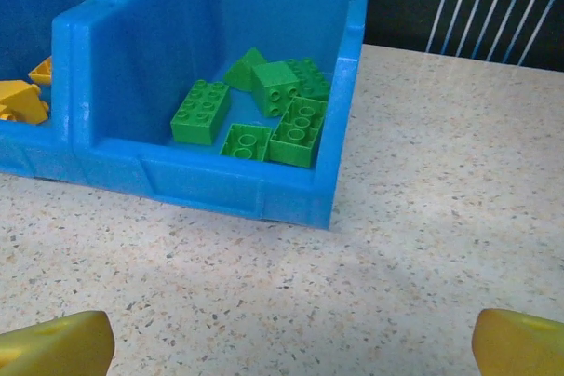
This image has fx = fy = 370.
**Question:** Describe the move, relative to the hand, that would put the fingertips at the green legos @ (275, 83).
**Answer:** 0.011 m to the left, 0.021 m up and 0.247 m forward.

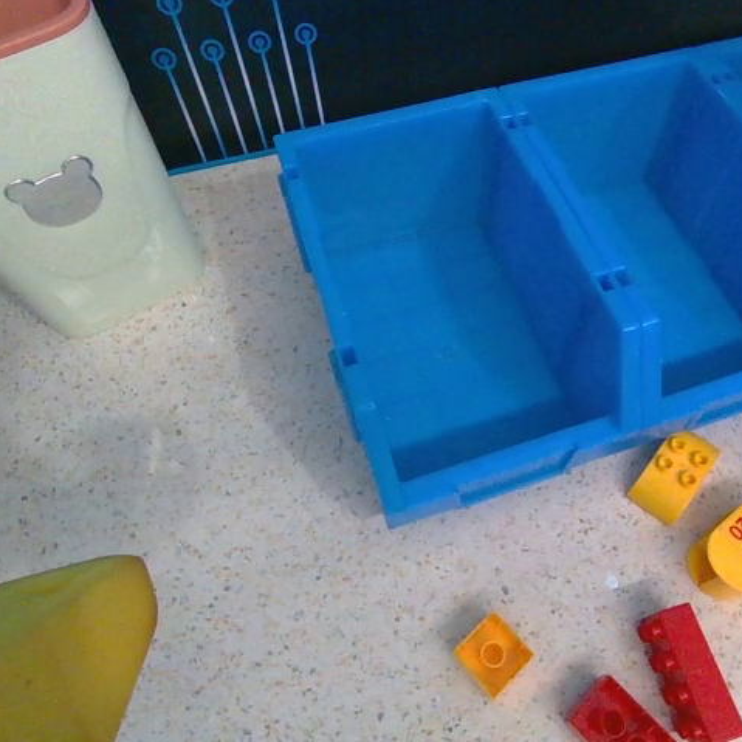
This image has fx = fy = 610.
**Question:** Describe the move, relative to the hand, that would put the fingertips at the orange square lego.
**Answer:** 0.025 m to the right, 0.208 m down and 0.150 m forward.

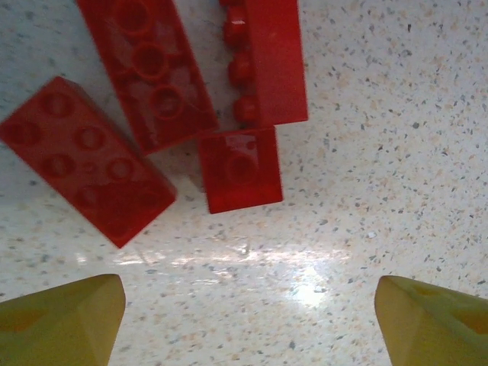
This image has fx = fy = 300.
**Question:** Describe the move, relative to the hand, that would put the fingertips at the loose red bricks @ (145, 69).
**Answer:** 0.039 m to the left, 0.061 m up and 0.049 m forward.

